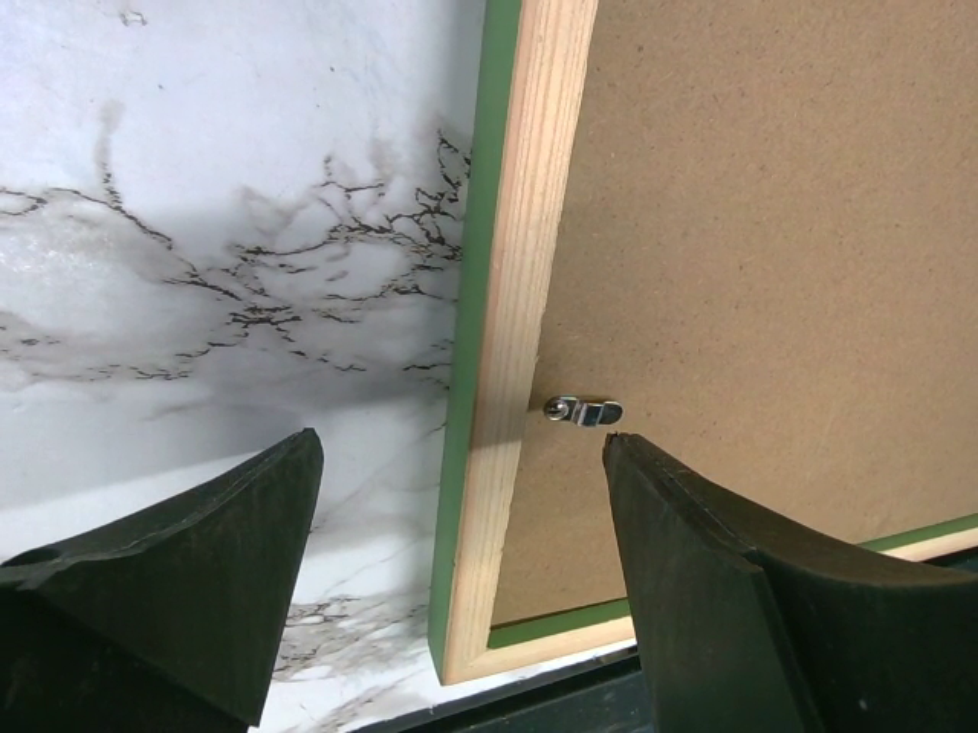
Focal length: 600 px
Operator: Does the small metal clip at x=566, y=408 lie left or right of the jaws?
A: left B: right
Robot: B
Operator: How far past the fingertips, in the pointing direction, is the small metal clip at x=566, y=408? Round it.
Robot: 1 inch
